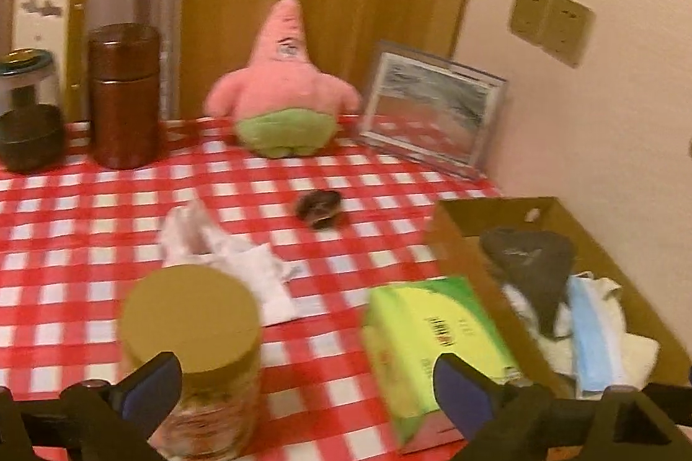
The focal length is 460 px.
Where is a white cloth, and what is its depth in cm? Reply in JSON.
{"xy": [191, 237], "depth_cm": 47.1}
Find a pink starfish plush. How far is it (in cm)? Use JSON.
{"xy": [284, 105], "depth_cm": 63.4}
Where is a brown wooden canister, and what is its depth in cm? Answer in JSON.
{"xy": [126, 130], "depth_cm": 59.8}
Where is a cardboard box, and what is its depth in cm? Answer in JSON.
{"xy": [412, 323], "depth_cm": 36.9}
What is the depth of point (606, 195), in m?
0.512
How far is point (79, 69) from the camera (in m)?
1.013
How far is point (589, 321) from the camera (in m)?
0.431
